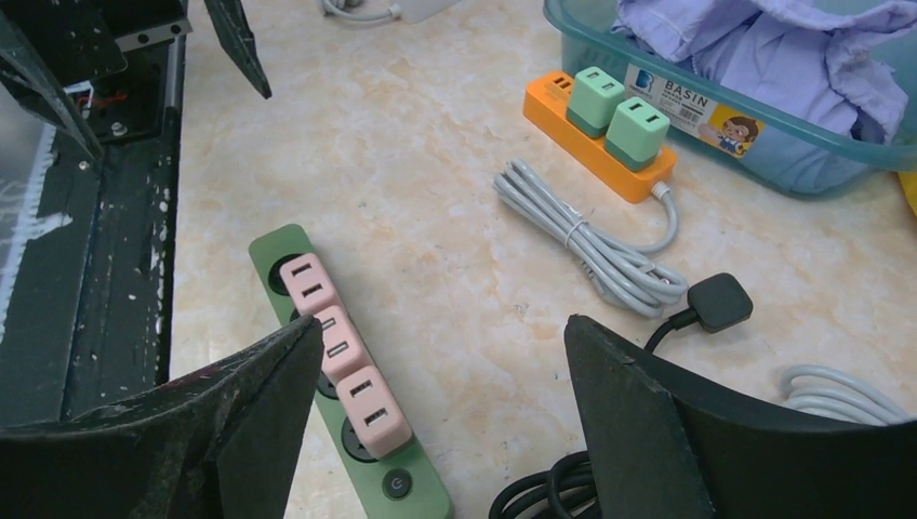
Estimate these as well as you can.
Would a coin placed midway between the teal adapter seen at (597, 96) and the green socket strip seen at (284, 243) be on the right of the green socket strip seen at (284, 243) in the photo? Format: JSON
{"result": "yes"}
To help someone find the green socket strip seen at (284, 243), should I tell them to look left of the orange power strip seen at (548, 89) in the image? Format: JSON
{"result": "yes"}
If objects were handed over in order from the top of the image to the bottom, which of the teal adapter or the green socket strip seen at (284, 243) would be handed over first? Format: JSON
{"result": "the teal adapter"}
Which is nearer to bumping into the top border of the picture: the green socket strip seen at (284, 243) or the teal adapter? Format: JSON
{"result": "the teal adapter"}
